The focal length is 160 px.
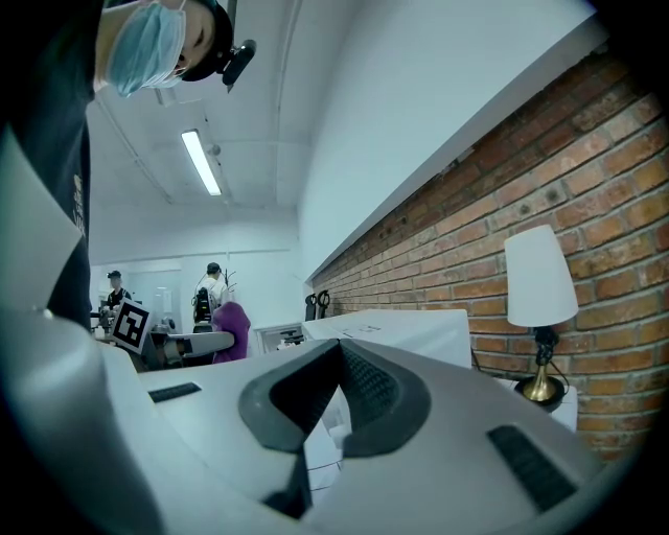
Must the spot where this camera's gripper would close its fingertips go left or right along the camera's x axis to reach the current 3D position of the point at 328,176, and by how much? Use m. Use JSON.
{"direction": "left", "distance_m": 0.076}

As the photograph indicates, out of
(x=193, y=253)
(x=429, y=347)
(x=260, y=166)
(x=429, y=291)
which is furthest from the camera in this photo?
(x=193, y=253)

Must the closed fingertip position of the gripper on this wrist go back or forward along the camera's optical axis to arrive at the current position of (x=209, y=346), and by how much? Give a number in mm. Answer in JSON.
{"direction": "forward", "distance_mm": 67}

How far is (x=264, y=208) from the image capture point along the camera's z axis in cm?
309.2

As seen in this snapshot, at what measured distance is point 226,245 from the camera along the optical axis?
2675 millimetres

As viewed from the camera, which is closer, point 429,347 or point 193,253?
point 429,347

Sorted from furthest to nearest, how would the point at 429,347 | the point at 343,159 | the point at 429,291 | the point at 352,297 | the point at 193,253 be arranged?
the point at 193,253 > the point at 352,297 > the point at 343,159 > the point at 429,291 > the point at 429,347

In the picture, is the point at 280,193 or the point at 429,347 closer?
the point at 429,347

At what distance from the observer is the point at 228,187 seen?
233.7cm

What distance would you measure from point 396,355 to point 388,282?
2.608 feet

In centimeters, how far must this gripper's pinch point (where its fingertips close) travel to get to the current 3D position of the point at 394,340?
15.0

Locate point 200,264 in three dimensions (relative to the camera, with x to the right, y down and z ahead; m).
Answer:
(-2.618, 0.024, 2.428)

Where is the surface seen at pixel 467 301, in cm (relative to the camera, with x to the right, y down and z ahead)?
(42.5, 12.5, 42.8)

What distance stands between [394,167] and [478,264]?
17.48 inches

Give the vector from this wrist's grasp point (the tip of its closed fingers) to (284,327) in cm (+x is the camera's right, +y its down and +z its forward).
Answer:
(-87.9, 100.2, 231.8)

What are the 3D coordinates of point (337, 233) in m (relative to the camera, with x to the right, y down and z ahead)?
(-0.011, -0.220, 1.137)

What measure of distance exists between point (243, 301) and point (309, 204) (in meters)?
2.088

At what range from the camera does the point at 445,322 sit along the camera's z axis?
0.247 m

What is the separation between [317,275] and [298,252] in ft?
2.921

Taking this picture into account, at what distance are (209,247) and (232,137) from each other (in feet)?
6.703

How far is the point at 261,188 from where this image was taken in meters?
2.573

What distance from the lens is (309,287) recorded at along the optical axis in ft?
9.852

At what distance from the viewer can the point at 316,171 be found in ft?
5.265

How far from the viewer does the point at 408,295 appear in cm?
70.0

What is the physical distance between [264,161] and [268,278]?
2.004 metres

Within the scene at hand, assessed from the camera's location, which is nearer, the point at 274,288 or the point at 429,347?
the point at 429,347

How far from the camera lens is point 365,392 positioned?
7.5cm
